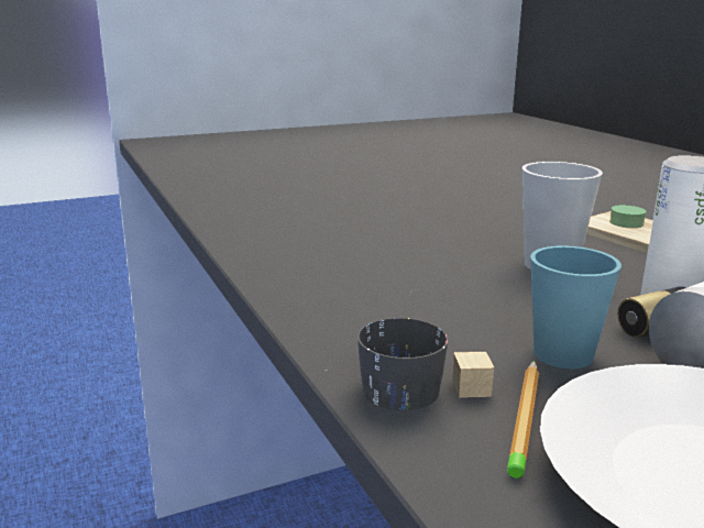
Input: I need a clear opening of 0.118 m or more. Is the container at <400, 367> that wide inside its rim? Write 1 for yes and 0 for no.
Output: 0
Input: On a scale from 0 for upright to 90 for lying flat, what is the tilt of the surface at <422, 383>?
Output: 5 degrees.
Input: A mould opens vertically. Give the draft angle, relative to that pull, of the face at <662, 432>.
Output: 90 degrees.
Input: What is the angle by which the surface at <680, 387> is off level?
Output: 29 degrees.
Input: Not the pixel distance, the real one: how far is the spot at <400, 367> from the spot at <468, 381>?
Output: 0.057 m.
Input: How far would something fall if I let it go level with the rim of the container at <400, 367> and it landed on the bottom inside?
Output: 0.039 m.
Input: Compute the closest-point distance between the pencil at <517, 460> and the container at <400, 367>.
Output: 0.055 m.
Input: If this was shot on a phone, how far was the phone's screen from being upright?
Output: 21 degrees.
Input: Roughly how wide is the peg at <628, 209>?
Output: 0.039 m.
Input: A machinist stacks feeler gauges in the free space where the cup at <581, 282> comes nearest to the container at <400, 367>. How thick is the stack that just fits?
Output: 0.083 m.
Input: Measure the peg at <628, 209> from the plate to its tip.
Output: 0.017 m.
